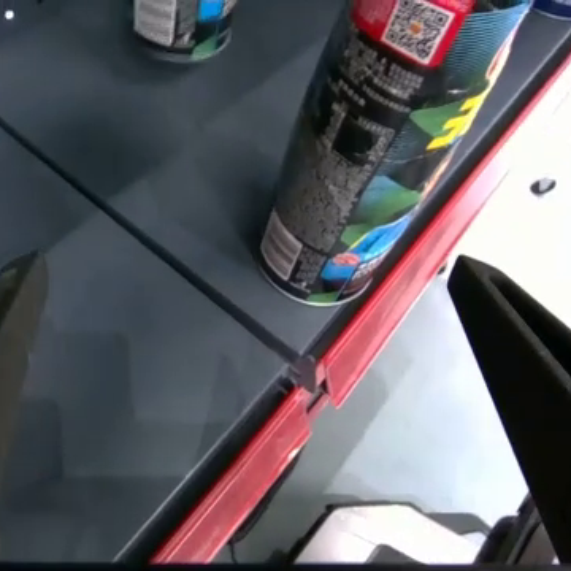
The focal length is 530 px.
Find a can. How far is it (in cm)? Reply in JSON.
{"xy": [413, 57], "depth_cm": 15.6}
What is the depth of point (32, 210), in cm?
28.6
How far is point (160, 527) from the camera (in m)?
0.22
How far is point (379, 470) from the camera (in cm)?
102.6
